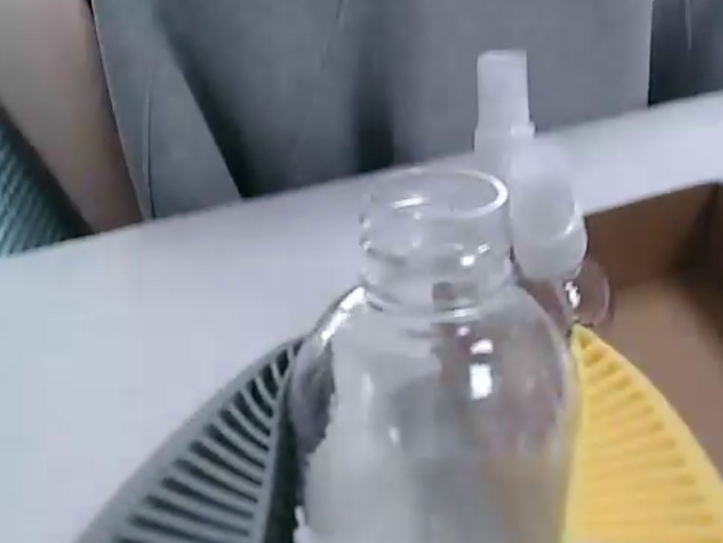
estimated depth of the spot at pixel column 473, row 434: 0.12 m
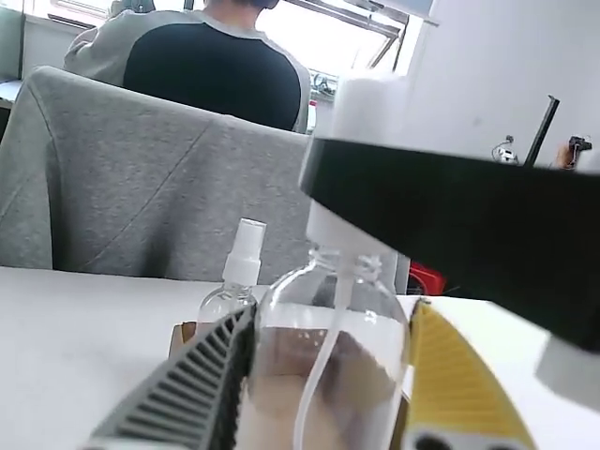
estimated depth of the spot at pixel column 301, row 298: 0.11 m
